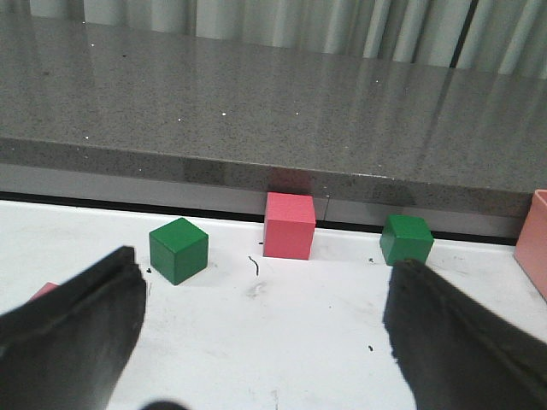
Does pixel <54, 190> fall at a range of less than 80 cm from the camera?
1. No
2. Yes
2
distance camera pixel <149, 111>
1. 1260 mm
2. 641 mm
2
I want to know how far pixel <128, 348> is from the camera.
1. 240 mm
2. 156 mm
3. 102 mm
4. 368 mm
3
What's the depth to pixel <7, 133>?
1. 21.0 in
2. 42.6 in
1
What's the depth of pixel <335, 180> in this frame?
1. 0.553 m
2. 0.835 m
1
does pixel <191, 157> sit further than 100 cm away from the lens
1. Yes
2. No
2
